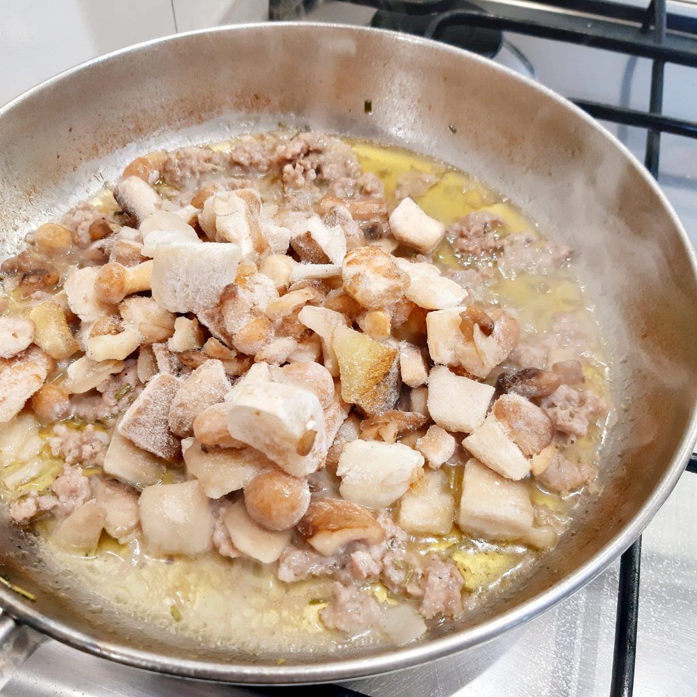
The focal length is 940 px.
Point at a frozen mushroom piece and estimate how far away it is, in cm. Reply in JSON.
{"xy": [280, 424], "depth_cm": 31.3}
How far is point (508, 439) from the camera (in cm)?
35.9
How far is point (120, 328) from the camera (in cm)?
37.8
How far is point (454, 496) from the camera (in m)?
0.363
